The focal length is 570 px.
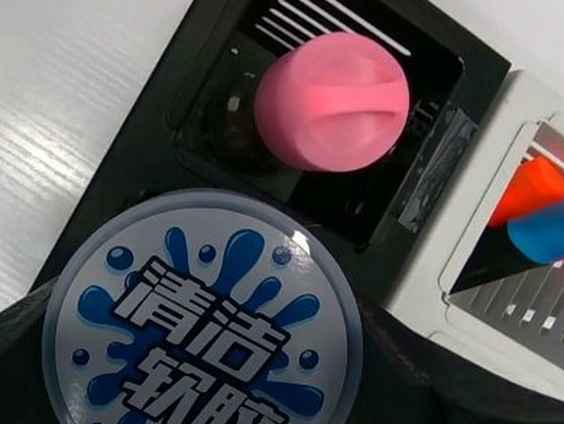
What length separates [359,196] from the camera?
0.21 metres

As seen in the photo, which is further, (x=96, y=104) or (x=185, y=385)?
(x=96, y=104)

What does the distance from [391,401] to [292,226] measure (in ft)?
0.13

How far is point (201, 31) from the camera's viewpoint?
17.8 cm

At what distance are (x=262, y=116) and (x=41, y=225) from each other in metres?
0.16

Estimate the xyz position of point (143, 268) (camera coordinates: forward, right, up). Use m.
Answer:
(0.109, -0.027, -0.011)

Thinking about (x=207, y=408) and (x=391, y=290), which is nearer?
(x=207, y=408)

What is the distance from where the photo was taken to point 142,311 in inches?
4.28

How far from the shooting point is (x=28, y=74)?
0.28 m

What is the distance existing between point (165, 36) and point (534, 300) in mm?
225

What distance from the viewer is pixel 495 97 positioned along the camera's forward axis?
21.2 centimetres

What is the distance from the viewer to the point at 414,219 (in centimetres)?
20.4

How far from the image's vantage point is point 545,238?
237 millimetres

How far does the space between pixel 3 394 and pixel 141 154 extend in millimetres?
97

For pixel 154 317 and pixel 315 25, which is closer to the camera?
pixel 154 317

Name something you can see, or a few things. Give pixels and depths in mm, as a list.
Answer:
- pink bottle (331, 102): 164 mm

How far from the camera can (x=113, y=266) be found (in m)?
0.11

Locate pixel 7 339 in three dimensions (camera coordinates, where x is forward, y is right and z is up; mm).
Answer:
(95, -48, -22)
